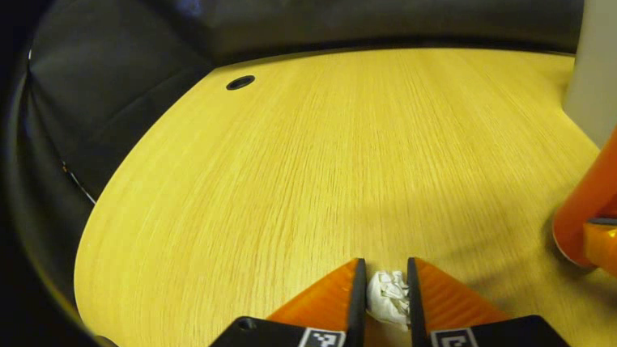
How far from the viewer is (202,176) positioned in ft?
0.825

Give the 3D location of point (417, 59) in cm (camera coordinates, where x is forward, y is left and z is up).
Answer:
(35.8, -16.8, 21.4)

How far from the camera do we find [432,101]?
26.3cm

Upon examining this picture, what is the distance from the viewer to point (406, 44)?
40.5 cm

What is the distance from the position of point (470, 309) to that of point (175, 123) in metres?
0.419

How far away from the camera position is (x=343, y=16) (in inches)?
14.31

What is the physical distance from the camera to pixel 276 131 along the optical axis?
27.9 cm

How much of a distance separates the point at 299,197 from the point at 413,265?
107mm

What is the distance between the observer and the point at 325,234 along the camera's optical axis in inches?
6.94

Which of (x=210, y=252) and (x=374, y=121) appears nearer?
(x=210, y=252)

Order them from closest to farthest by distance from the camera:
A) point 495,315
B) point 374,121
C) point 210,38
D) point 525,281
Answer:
point 495,315, point 525,281, point 374,121, point 210,38

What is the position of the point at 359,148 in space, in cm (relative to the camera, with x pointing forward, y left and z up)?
(23.1, -4.6, 2.6)

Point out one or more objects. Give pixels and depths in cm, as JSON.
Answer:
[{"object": "wooden table", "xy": [356, 157], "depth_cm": 22.4}, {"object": "crumpled white paper", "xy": [389, 294], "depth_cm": 11.8}]

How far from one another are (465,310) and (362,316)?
4.2 cm

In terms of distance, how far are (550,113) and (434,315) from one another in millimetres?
306

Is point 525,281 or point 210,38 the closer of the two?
point 525,281

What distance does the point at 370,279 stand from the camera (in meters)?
0.140

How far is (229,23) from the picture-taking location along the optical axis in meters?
0.395
